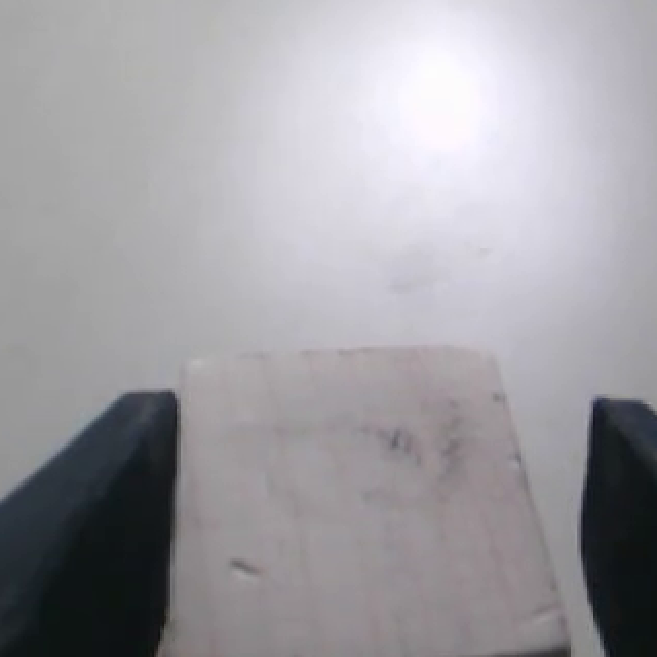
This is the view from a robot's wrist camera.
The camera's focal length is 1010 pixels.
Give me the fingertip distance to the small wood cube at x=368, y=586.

About 0.8 inches straight-line.

